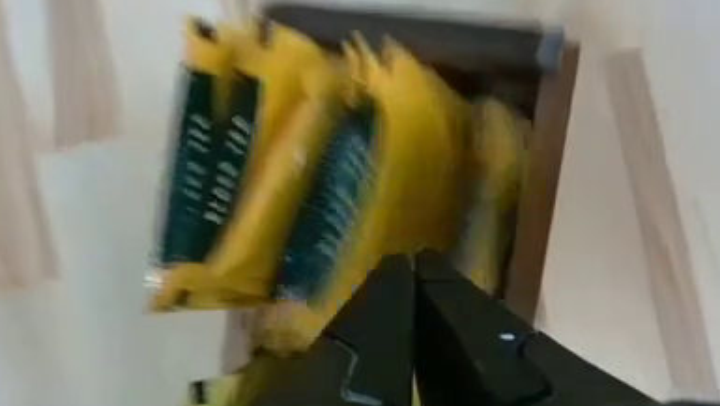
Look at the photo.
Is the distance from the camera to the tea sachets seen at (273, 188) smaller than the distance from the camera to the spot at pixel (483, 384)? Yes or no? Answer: no
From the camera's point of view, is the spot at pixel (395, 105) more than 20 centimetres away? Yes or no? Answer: no
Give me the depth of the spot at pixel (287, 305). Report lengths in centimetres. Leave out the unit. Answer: 13.3
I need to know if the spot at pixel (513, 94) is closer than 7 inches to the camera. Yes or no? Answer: yes
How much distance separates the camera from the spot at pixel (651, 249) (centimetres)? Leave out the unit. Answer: 18.2
